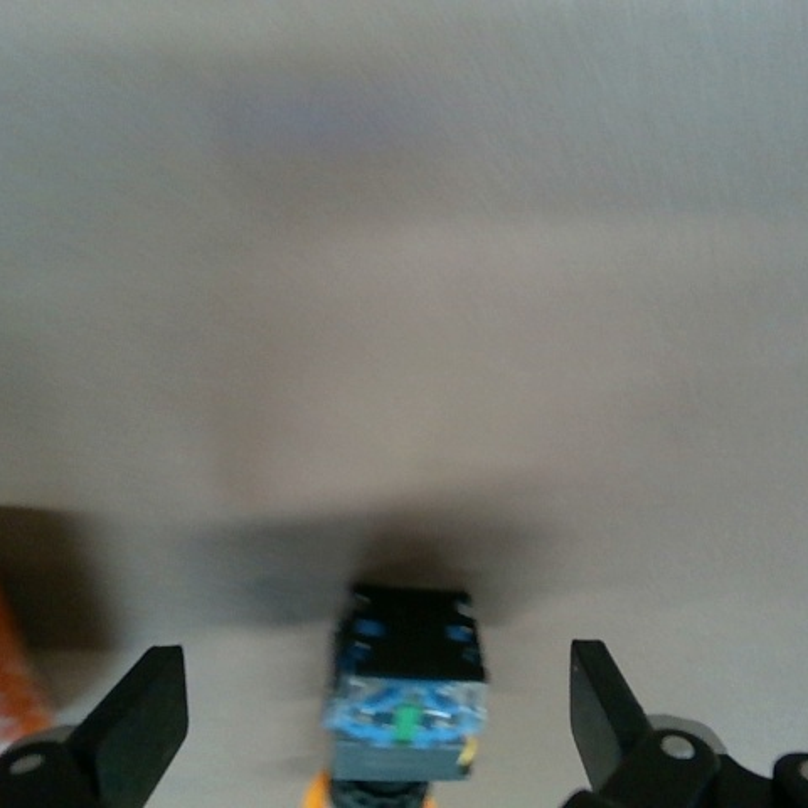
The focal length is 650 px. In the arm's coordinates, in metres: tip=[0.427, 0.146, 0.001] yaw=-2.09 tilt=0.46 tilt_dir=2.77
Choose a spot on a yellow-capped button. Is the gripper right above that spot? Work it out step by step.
Yellow-capped button: at (404, 682)
Spot straight below the gripper: (381, 658)
Gap right in the image ≈ 0.005 m
Gap up in the image ≈ 0.011 m, after correcting for the viewing angle (in raw pixels, the point is below the landing spot)
Image right, in the arm's axes = (cos(yaw), sin(yaw)) = (cos(-2.09), sin(-2.09)) = (-0.496, -0.868)
Image up, in the arm's axes = (-sin(yaw), cos(yaw)) = (0.868, -0.496)
Move = gap right × image right + gap up × image up = 0.005 × (-0.496, -0.868) + 0.011 × (0.868, -0.496) = (0.007, -0.010) m
Target = tip + move = (0.427, 0.146) + (0.007, -0.010) = (0.434, 0.136) m
Length of the move = √(0.007² + (-0.010)²) = 0.012 m
Lined up (within 0.02 m)? 0.012 < 0.02, so yes
